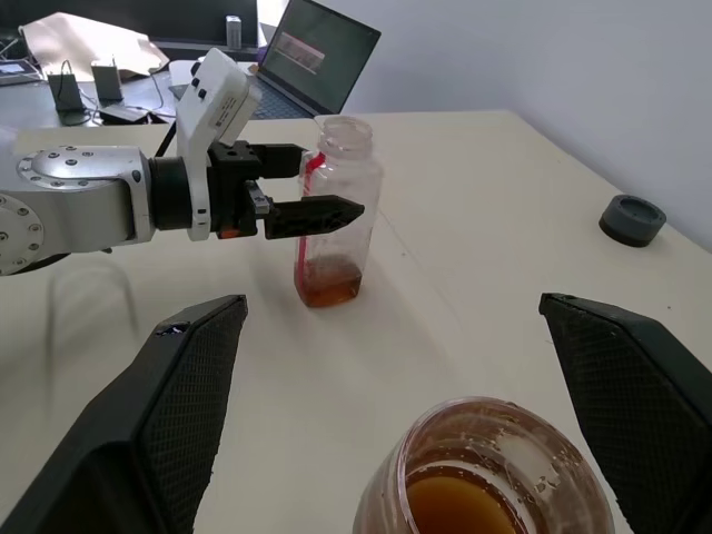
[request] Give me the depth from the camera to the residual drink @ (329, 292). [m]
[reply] 0.369 metres or so.
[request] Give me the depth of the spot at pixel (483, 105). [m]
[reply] 0.844 metres or so.
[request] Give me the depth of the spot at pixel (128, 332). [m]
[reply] 0.332 metres or so.
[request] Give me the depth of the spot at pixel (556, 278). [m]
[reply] 0.454 metres or so.
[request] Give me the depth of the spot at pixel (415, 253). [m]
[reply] 0.453 metres or so.
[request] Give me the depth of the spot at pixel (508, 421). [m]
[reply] 0.143 metres or so.
